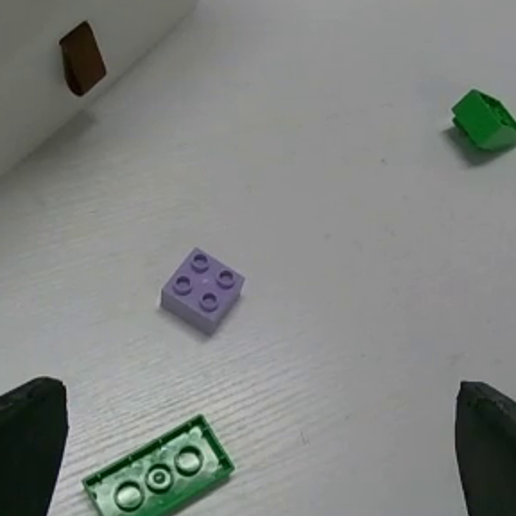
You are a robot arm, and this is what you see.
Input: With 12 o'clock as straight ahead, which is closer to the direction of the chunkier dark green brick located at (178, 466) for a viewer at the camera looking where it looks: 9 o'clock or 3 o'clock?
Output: 9 o'clock
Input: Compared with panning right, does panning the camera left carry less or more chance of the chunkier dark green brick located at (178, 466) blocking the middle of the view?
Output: more
